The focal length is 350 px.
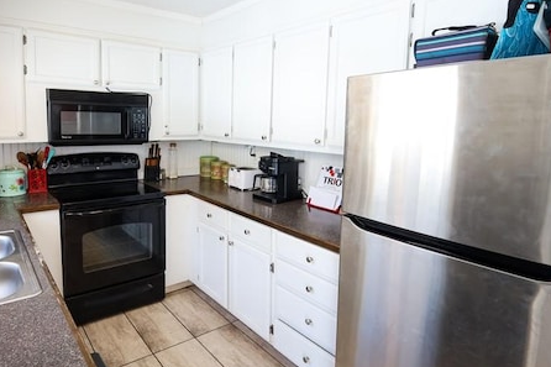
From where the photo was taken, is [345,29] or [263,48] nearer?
[345,29]

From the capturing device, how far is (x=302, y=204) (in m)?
2.55

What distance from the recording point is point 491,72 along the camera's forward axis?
1.12m

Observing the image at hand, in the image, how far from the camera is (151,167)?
3.14 m

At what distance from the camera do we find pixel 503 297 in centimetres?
117

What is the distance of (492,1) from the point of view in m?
1.58

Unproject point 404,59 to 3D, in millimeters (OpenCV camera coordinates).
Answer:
(646, -633, 1841)

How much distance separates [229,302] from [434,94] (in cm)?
206

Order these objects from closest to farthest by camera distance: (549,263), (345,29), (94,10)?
1. (549,263)
2. (345,29)
3. (94,10)

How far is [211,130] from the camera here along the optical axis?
3.16 m

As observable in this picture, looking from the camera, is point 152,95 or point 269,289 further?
point 152,95

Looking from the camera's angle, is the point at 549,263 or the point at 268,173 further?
the point at 268,173

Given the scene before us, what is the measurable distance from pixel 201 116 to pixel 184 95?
0.26 m

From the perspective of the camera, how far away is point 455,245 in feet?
4.20

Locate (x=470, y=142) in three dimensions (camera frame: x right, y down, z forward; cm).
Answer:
(60, -13, 119)

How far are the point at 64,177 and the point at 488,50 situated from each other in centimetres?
281

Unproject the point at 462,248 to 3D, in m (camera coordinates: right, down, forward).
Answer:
(0.60, 0.21, 1.27)

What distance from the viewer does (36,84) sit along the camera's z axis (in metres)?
2.34

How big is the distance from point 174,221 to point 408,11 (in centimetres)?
220

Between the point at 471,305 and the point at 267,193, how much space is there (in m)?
1.61

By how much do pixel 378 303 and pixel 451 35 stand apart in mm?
1064

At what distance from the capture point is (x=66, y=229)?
226 cm

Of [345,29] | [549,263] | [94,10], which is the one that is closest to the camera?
[549,263]
